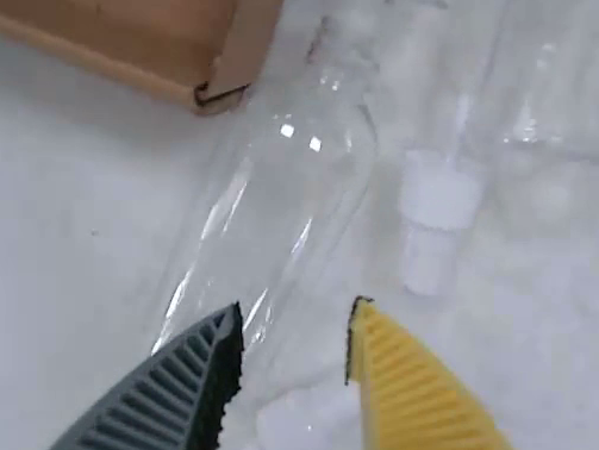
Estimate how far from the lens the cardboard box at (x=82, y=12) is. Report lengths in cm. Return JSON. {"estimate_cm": 16.4}
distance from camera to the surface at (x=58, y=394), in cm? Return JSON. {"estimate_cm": 21.6}
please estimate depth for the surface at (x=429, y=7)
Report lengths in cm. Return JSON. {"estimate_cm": 15.4}
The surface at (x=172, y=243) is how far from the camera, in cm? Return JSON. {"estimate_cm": 18.8}
